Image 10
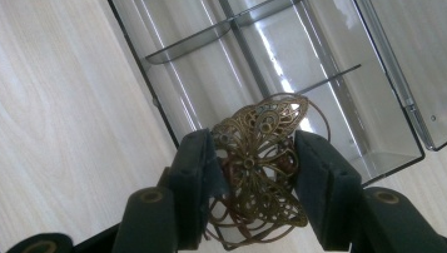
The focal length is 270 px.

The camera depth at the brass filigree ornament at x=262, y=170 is 10.2 cm.
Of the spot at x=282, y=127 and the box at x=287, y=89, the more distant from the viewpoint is the box at x=287, y=89.
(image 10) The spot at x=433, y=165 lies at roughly 19.8 cm from the camera.
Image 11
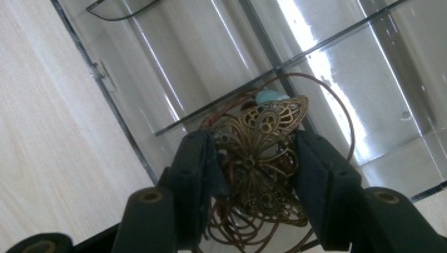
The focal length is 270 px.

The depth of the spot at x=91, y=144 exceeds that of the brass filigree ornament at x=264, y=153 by 5.2 cm.
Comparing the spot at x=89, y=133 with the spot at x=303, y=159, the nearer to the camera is the spot at x=303, y=159.
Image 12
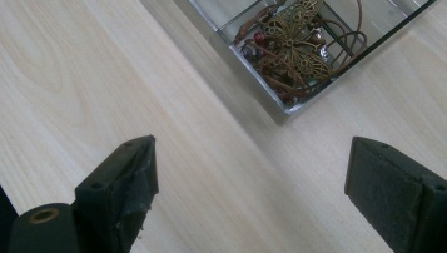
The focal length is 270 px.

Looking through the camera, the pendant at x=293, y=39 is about 15.5 cm away.
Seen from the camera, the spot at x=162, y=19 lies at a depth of 18.3 cm.
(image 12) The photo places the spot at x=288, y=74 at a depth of 15.7 cm.
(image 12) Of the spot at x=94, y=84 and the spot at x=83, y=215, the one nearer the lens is the spot at x=83, y=215.
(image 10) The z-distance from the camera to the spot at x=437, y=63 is 19.5 cm.
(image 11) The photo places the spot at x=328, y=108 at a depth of 13.7 cm.
